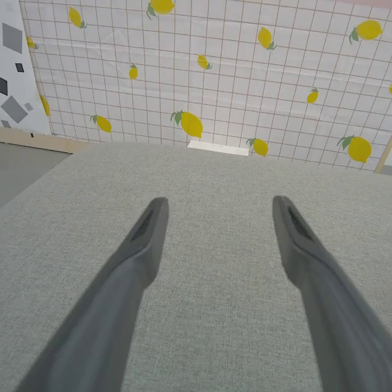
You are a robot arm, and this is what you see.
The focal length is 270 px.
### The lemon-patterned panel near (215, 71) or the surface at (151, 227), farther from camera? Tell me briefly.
the lemon-patterned panel near (215, 71)

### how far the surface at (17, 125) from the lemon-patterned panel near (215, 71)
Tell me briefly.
The distance is about 33.9 inches.

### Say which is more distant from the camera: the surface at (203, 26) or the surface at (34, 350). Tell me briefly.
The surface at (203, 26) sits farther back.

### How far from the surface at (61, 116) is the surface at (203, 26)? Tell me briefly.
Around 25.2 inches, point to point.

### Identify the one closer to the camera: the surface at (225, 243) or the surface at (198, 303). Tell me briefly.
the surface at (198, 303)

